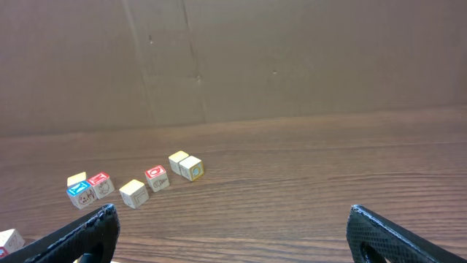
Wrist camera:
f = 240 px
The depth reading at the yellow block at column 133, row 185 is 38.4 cm.
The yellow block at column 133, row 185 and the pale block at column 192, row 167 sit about 9.9 cm from each other.
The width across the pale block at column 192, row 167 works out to 4.3 cm.
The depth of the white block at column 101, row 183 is 41.0 cm.
